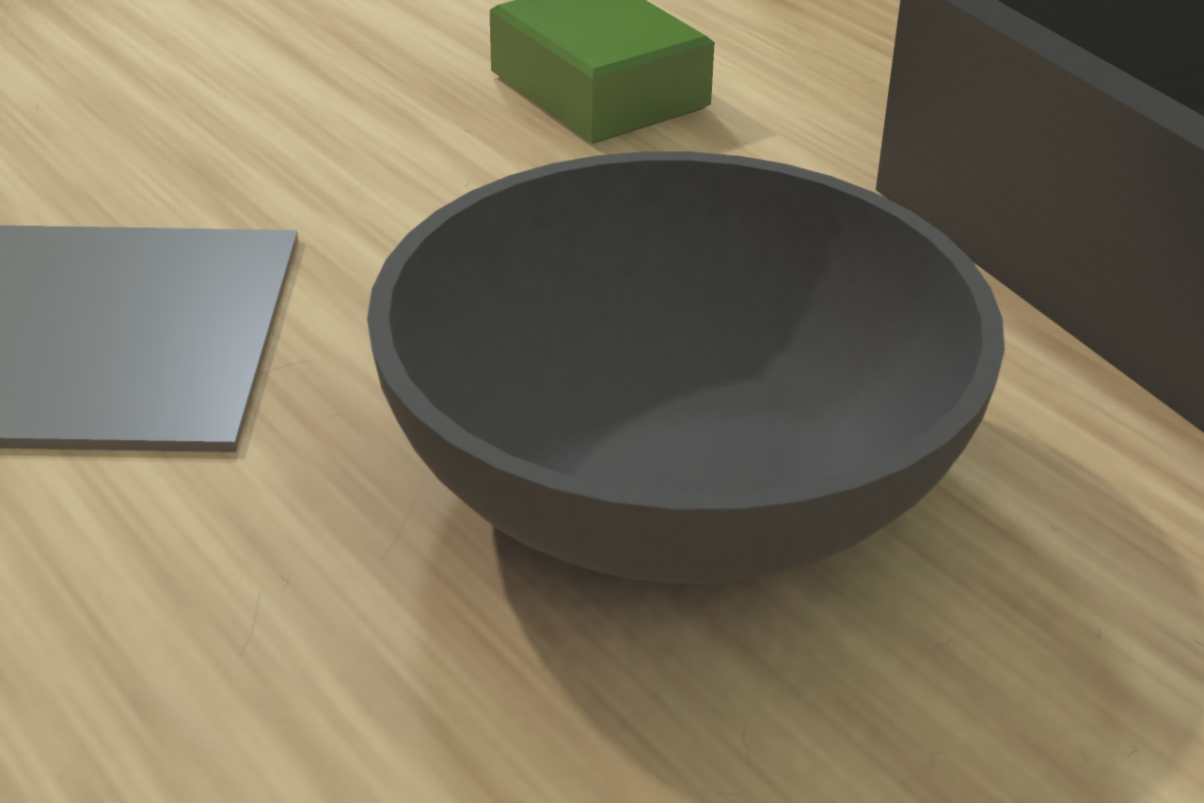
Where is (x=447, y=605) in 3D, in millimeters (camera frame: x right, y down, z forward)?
(-21, 28, 230)

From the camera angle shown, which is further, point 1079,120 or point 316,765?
point 1079,120

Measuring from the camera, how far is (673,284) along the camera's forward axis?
0.273 meters

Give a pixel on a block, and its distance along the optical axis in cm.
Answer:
[602, 62], 32.8 cm

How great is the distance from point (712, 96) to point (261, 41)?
10.2 cm

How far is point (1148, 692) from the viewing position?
8.60 inches

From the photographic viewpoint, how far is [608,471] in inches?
9.71

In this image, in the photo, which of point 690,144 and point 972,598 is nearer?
point 972,598

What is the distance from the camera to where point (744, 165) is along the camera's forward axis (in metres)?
0.266

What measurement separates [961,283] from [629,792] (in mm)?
89

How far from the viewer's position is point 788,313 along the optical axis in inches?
10.55

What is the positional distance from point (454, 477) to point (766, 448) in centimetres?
5.8

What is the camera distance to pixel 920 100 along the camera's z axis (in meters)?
0.302

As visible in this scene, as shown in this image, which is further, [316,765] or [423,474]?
[423,474]

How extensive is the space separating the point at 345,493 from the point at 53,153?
0.124 m

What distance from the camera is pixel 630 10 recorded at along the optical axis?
34.8 centimetres

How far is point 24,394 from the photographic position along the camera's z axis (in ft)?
0.863

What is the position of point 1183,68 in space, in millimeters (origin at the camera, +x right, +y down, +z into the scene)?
(117, -67, 336)
